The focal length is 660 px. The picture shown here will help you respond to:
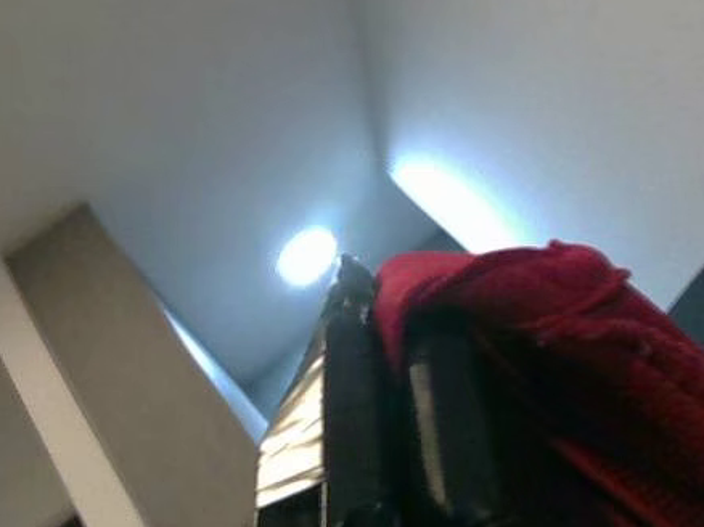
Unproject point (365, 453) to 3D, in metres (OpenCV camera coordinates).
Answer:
(0.001, 0.018, 0.064)

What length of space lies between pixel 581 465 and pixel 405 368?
2.1cm

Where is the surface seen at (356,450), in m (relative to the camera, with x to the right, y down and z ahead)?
(0.000, 0.018, 0.064)

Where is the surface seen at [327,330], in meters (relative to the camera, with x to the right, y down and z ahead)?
(-0.003, 0.008, 0.076)

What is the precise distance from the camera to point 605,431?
0.075m

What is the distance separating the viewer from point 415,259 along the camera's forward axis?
83 mm

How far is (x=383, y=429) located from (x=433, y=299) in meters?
0.016

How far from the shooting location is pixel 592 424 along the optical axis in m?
0.075

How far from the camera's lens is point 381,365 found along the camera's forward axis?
73mm

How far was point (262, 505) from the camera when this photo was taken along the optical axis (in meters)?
0.067

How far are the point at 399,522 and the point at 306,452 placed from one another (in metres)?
0.011

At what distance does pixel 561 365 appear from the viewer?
2.96 inches

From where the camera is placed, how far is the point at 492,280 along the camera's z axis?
0.250ft

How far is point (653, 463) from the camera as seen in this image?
7.3 cm

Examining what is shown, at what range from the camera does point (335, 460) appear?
6.4 centimetres
